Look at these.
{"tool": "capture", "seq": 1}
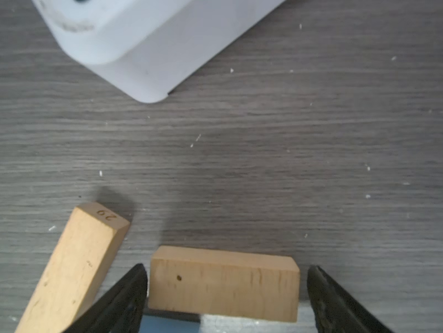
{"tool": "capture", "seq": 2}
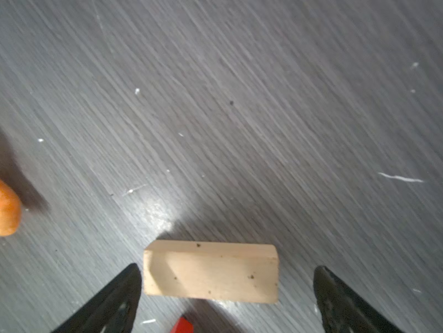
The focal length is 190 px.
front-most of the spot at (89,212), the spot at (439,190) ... the spot at (439,190)
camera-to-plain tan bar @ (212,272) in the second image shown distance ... 101 mm
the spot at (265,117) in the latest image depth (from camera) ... 107 mm
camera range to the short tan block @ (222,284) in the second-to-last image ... 85 mm
